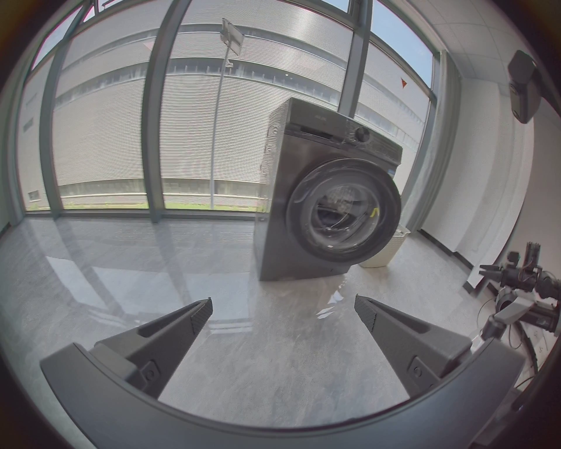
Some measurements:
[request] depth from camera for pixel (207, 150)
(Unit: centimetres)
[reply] Looks like 102.1 centimetres.
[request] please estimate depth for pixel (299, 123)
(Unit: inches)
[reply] Around 16.3 inches.
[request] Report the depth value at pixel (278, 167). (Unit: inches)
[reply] Estimated at 19.2 inches.
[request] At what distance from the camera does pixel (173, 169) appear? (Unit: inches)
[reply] About 40.0 inches from the camera.
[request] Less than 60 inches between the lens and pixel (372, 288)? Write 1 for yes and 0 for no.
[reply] 1
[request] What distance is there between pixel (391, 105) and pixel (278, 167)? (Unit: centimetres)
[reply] I get 169.2 centimetres.
